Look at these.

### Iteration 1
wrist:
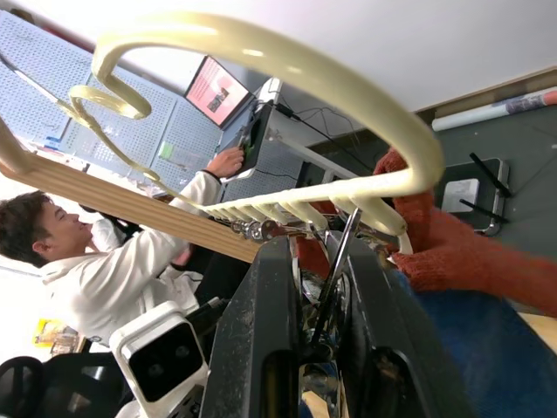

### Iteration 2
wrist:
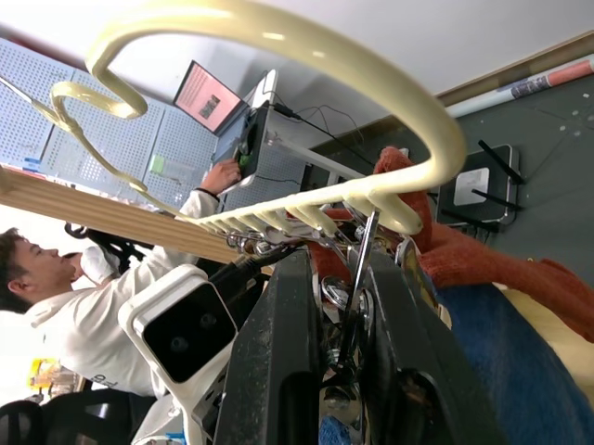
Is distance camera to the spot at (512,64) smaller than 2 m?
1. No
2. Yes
2. Yes
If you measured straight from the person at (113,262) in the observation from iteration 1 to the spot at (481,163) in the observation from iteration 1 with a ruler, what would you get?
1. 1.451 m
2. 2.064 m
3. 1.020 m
3. 1.020 m
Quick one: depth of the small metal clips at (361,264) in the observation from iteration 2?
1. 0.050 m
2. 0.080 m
2. 0.080 m
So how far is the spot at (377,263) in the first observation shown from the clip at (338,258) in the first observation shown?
0.009 m.
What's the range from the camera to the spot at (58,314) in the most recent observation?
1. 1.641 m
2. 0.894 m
2. 0.894 m
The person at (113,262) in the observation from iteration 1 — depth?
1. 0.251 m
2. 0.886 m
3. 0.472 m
2. 0.886 m
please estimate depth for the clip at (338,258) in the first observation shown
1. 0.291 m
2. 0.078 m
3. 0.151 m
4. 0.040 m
2. 0.078 m
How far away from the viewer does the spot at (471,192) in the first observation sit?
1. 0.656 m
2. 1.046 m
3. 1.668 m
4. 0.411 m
2. 1.046 m
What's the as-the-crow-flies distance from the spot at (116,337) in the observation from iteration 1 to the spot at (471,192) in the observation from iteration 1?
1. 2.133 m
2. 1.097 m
2. 1.097 m
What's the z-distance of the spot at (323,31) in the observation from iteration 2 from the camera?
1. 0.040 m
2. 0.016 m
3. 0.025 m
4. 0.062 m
4. 0.062 m
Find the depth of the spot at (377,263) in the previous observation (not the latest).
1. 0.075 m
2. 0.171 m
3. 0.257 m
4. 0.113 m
1. 0.075 m
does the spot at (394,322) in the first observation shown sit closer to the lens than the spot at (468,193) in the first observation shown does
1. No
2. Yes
2. Yes
